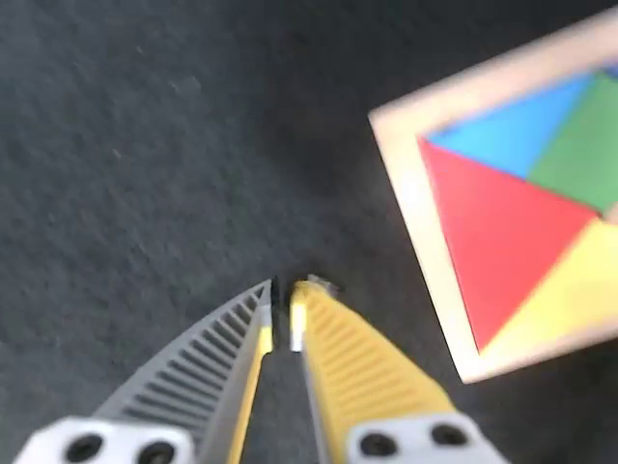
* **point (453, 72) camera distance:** 11.9cm.
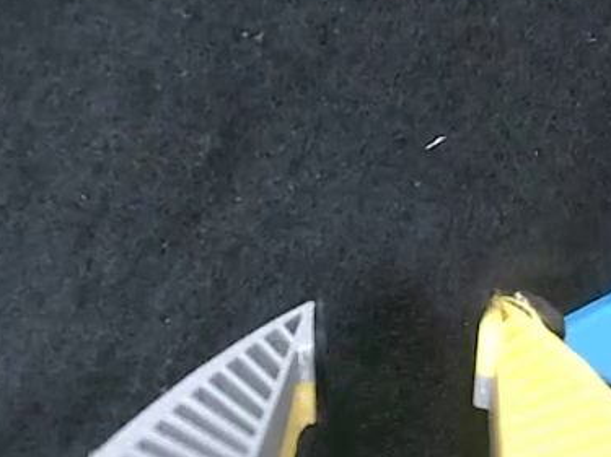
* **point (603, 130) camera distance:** 14.4cm.
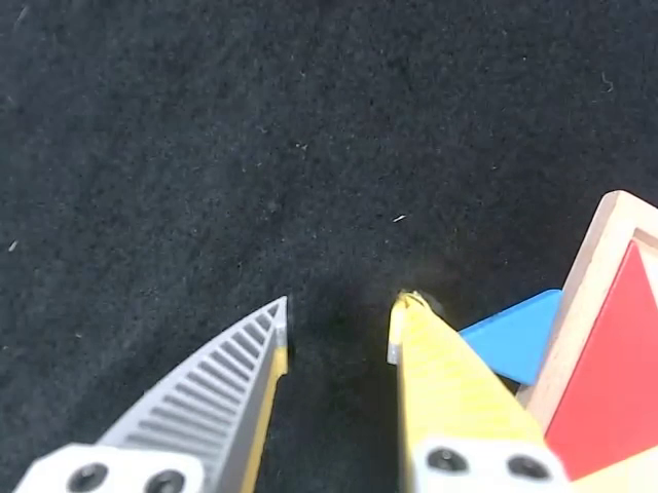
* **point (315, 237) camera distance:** 15.4cm.
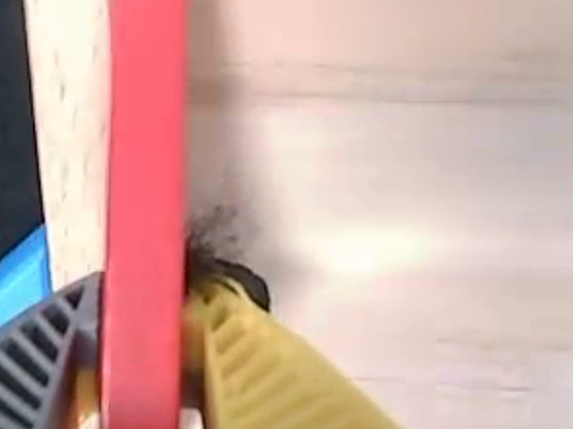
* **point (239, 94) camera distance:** 11.6cm.
